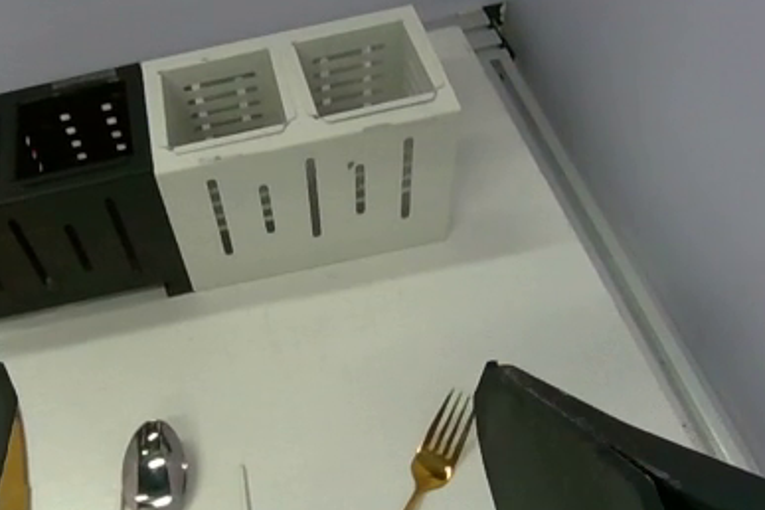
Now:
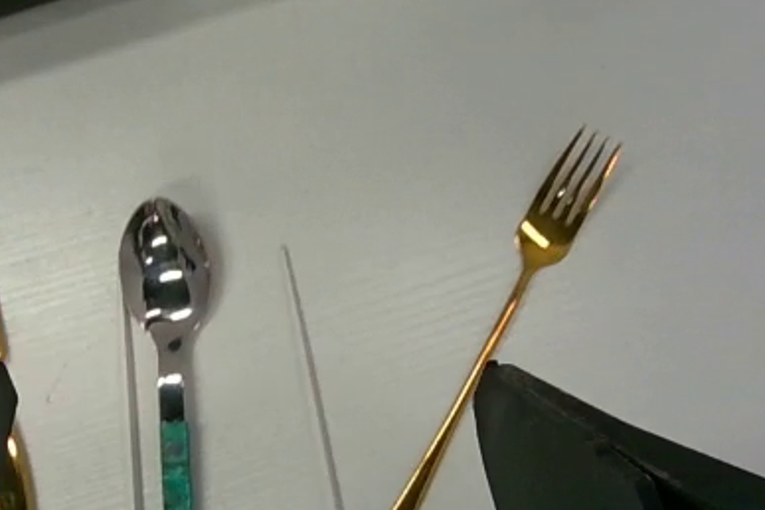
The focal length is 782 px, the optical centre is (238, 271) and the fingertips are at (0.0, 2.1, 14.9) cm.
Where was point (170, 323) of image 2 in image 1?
[153, 509]
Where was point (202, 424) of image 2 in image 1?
out of view
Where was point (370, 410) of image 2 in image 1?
out of view
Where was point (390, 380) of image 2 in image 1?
out of view
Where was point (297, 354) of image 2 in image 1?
out of view
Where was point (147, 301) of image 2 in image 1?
[139, 488]
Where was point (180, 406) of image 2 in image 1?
out of view
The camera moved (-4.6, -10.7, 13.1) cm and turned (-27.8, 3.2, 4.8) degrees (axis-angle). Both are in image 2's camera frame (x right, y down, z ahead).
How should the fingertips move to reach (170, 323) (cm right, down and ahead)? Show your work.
In image 1: (153, 509)
Lens distortion: small
Corrected for the turn = (153, 509) rotated by (27.8, -3.2, -4.8) degrees = (115, 129)
Disparity in y = 129 - 323 = -194 px
Pixels from centre = 129 - 271 = -142 px
Depth = (focal length * move down - pixels from centre * move ahead) / disparity = (782 * (-10.7) - (-142) * 13.1) / (-194) = (-8367.4 - (-1860.2)) / (-194) = -6507.2 / (-194) = 33.5 cm
Right of the camera = (x - centre x) * depth / focal length = (170 - 238) * 33.5 / 782 = -2.9 cm
Down from the camera = (y - centre y) * depth / focal length = (323 - 271) * 33.5 / 782 = 2.2 cm
Offset = (right, down, depth) - fingertips = (-2.9, 2.2, 33.5) - (0.0, 2.1, 14.9) = (-2.9, 0.1, 18.6) cm
Between the fingers? no
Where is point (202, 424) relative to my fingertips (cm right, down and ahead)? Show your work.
In image 1: out of view, so can't triangulate
Estimated depth ~ 34.9 cm
Right of the camera = (x - centre x) * depth / focal length = (202 - 238) * 34.9 / 782 = -1.6 cm
Down from the camera = (y - centre y) * depth / focal length = (424 - 271) * 34.9 / 782 = 6.8 cm
Offset = (right, down, depth) - fingertips = (-1.6, 6.8, 34.9) - (0.0, 2.1, 14.9) = (-1.6, 4.7, 20.0) cm
Between the fingers? no
